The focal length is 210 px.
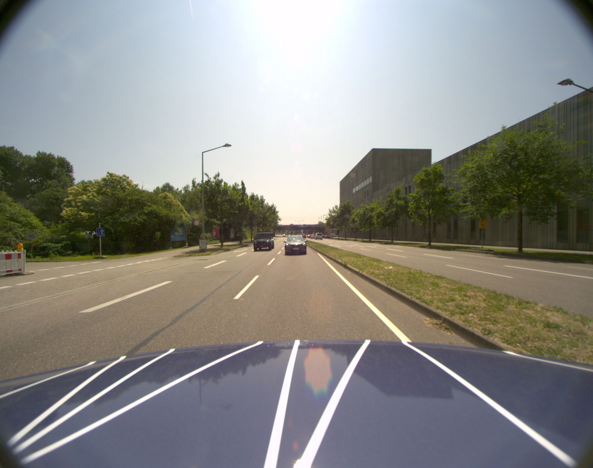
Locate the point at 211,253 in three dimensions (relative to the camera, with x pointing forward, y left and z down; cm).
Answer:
(1936, 805, 158)

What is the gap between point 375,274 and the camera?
24.2 feet

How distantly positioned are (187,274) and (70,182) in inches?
3812

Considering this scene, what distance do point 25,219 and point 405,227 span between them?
190 ft

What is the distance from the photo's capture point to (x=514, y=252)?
59.7ft

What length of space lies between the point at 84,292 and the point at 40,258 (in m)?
16.1

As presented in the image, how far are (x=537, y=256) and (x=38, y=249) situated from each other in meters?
38.3

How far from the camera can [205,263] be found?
13.0 metres

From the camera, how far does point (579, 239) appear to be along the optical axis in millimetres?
17783

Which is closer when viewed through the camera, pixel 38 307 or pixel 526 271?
pixel 38 307

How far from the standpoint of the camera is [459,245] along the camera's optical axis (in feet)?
84.1

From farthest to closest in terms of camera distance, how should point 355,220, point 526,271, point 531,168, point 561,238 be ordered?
point 355,220 → point 561,238 → point 531,168 → point 526,271

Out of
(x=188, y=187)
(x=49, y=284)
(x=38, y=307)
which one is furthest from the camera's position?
(x=188, y=187)

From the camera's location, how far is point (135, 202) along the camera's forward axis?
24.0m

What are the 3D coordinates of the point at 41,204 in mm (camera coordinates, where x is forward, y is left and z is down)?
(63410, 78037, -9744)

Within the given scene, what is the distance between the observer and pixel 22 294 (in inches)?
264

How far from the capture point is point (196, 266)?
39.1 feet

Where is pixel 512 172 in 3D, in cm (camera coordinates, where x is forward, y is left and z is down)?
(1559, -1609, -478)

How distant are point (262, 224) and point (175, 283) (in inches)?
2004

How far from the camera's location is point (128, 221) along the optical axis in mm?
20132

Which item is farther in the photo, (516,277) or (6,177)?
(6,177)

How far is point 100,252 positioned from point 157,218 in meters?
6.02

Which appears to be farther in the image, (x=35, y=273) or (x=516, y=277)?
(x=35, y=273)
